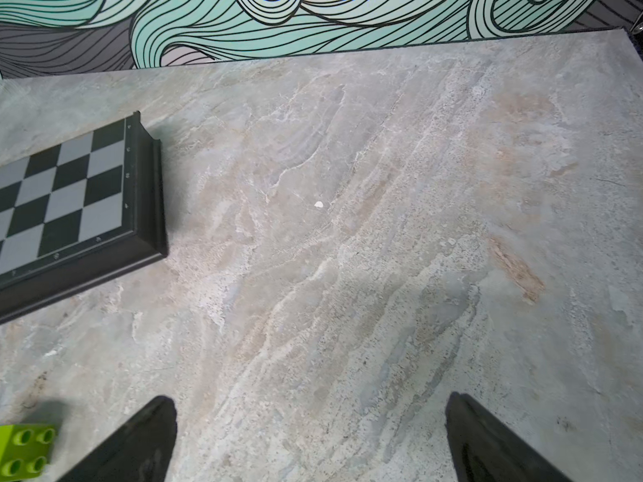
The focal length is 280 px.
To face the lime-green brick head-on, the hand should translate 20 cm left and 11 cm down.
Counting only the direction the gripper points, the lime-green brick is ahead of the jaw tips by 5 cm.
